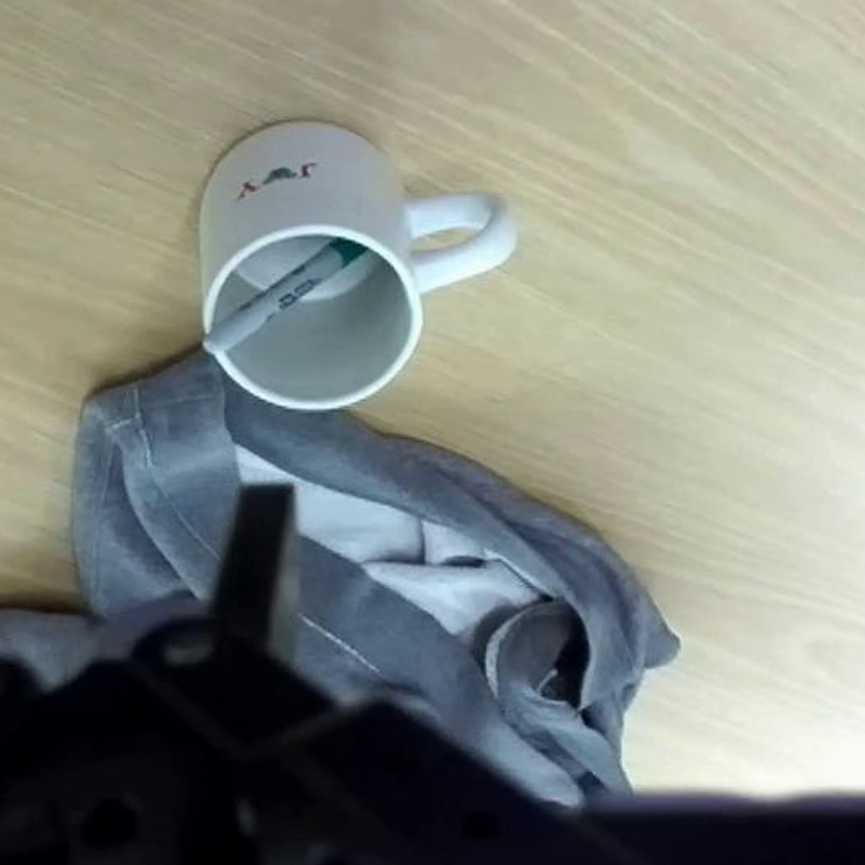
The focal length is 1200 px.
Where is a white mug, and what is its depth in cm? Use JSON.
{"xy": [323, 205], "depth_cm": 48.6}
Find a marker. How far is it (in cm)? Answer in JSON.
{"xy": [287, 297], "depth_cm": 51.1}
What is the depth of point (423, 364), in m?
0.632
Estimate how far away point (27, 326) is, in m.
0.602
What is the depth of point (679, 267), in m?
0.616
